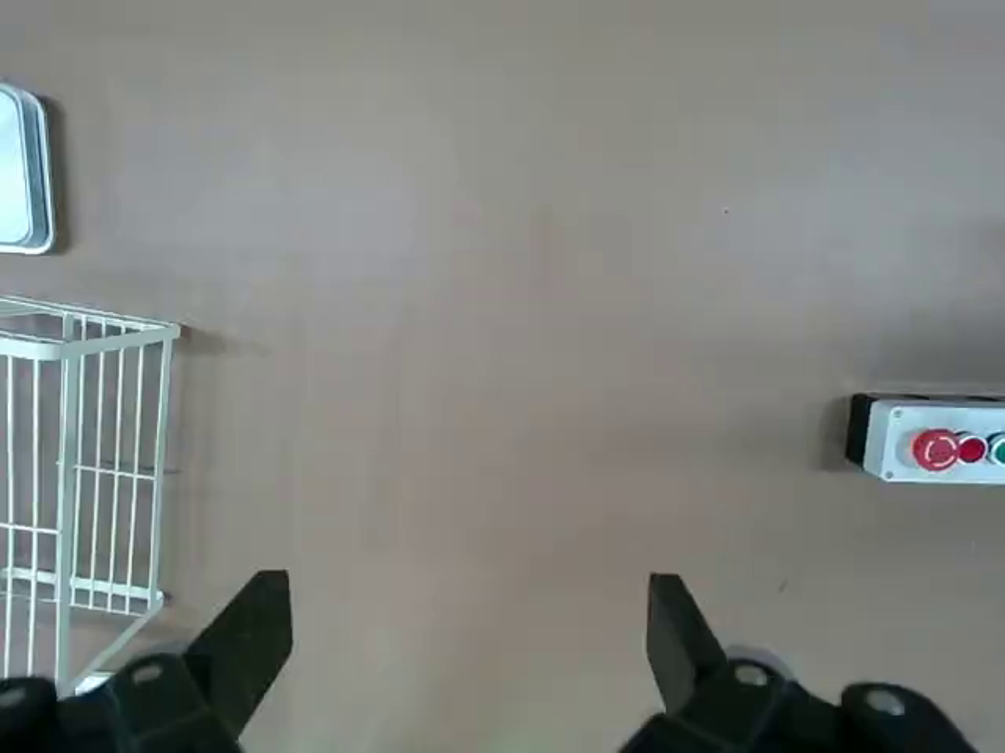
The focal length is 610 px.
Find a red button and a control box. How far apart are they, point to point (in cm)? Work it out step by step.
Red button: pixel (936, 446), depth ≈ 53.0 cm
Control box: pixel (905, 438), depth ≈ 54.5 cm
Difference in the image plane ≈ 1.9 cm
Depth difference = 54.5 - 53.0 = 1.5 cm
Total distance = √(difference in the image plane² + depth difference²) = √(1.9² + 1.5²) = 2.4 cm
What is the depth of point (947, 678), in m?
0.658
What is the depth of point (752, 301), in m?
0.591
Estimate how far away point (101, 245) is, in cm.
59.3
